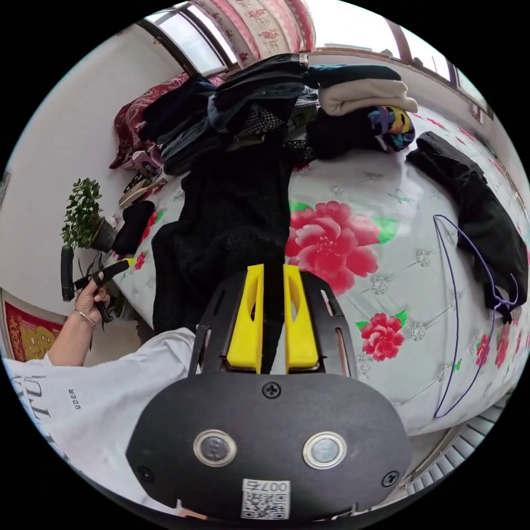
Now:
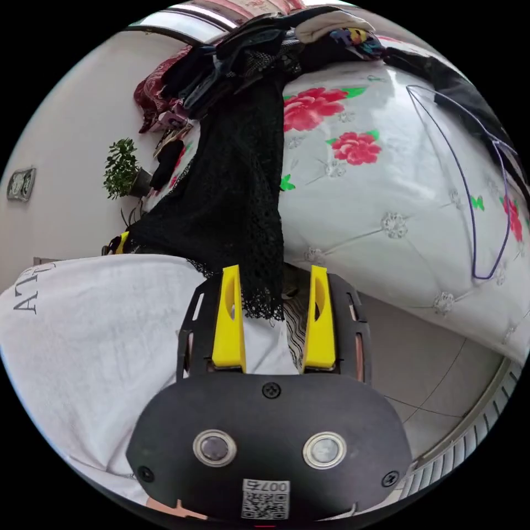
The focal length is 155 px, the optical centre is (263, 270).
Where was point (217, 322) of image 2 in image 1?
moved
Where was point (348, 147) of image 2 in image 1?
[376, 338]
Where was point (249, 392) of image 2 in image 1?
on the gripper
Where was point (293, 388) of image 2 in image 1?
on the gripper
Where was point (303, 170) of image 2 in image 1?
hidden
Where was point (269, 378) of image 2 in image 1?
on the gripper
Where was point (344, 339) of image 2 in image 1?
on the gripper
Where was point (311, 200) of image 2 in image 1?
hidden
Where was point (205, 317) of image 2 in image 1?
on the gripper
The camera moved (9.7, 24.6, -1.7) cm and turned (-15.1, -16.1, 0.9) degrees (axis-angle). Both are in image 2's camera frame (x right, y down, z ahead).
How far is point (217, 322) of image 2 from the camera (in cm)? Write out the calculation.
Same point in image 1: it moved, so can't triangulate
Estimated depth ≈ 7.5 cm
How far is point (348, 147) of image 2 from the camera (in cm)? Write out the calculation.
Same point in image 1: (376, 338)
Lens distortion: too large to triangulate
Estimated depth ≈ 17.3 cm
